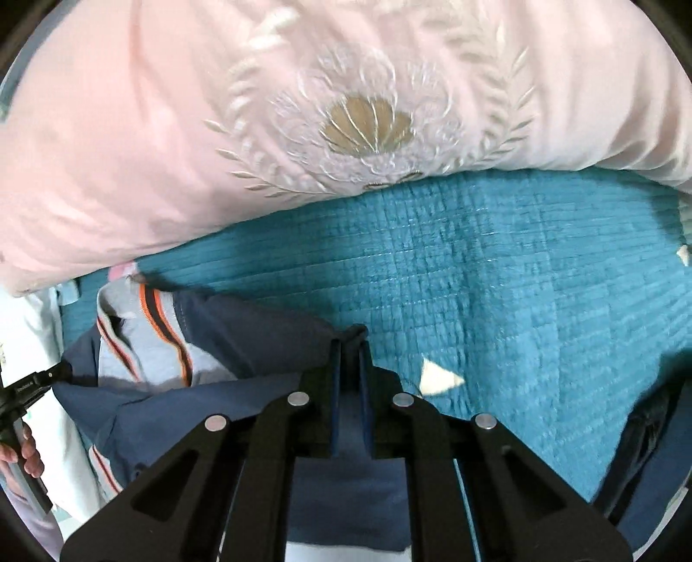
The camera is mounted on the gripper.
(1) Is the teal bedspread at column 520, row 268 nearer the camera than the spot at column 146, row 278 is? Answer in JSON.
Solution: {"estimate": true}
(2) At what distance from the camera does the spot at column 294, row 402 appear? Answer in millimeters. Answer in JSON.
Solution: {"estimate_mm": 73}
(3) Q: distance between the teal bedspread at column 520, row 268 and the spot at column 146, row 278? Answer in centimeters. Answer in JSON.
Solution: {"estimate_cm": 30.8}
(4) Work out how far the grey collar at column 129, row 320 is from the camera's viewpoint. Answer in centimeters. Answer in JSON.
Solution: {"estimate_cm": 18.1}
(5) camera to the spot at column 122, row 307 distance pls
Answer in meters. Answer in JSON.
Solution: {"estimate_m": 0.182}
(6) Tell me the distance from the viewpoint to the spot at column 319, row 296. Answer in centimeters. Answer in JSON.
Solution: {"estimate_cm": 17.5}
